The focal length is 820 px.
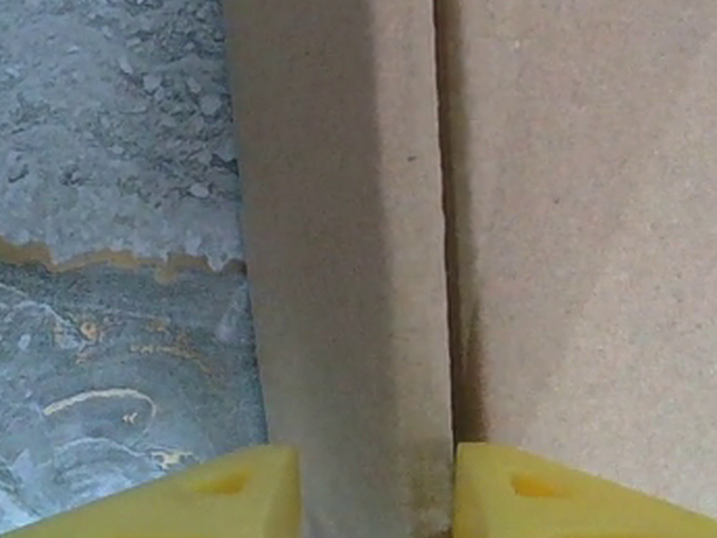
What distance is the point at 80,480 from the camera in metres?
0.129

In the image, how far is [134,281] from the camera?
125mm

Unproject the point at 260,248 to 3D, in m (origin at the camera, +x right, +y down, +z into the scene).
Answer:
(-0.015, -0.003, 0.125)

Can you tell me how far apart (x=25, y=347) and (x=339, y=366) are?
4.7 centimetres

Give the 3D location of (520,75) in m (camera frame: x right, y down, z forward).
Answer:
(0.018, -0.022, 0.091)

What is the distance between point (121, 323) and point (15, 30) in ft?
0.149

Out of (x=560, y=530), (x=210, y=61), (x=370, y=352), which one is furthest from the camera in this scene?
(x=210, y=61)

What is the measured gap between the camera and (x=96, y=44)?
0.373 feet

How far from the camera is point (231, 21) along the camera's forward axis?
11.7cm

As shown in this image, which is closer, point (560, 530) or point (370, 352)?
point (560, 530)

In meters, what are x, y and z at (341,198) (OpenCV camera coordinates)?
(-0.002, -0.008, 0.097)

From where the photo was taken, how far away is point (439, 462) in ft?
0.316

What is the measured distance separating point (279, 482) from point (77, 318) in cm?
5.4

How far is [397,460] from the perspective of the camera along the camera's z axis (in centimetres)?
9.5

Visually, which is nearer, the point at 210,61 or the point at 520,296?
the point at 520,296

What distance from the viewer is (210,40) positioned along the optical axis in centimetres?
12.2

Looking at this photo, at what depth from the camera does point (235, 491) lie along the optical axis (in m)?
0.082

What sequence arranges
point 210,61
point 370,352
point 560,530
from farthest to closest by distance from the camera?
point 210,61, point 370,352, point 560,530

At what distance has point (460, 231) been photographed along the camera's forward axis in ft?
0.305

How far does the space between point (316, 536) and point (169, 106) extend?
0.226 feet

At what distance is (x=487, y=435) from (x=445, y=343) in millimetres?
14

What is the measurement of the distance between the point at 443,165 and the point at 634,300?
3.3cm

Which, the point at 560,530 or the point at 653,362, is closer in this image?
the point at 560,530
